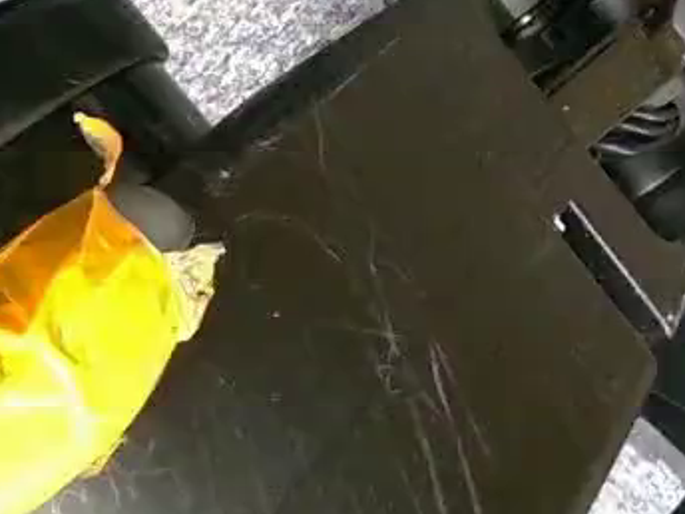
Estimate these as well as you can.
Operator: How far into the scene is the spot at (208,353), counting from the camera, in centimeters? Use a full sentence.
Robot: Looking through the camera, the spot at (208,353) is about 13.5 centimetres away.
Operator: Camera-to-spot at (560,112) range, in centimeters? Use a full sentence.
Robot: The spot at (560,112) sits 19.0 centimetres from the camera.
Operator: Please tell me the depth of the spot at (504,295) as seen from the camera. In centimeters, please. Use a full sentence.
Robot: The spot at (504,295) has a depth from the camera of 16.8 centimetres.
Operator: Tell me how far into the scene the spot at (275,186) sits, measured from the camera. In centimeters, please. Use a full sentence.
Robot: The spot at (275,186) lies at roughly 14.7 centimetres from the camera.
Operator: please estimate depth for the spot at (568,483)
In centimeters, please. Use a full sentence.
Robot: From where the picture was taken, the spot at (568,483) is about 16.4 centimetres away.
